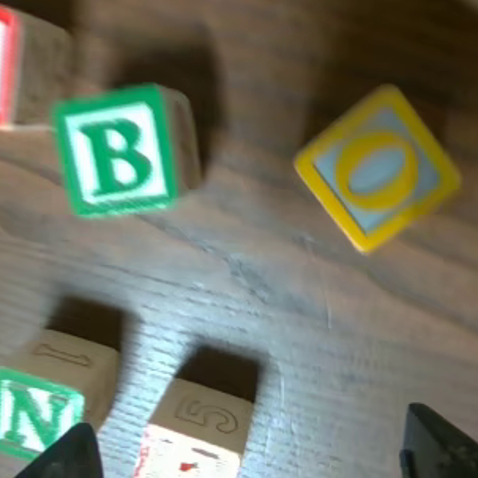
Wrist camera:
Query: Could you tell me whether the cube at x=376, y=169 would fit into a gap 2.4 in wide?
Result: Yes
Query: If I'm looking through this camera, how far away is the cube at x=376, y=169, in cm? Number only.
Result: 12.3
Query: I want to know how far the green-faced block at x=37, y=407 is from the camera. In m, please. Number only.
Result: 0.154
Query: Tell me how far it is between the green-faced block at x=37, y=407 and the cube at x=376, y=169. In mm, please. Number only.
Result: 119
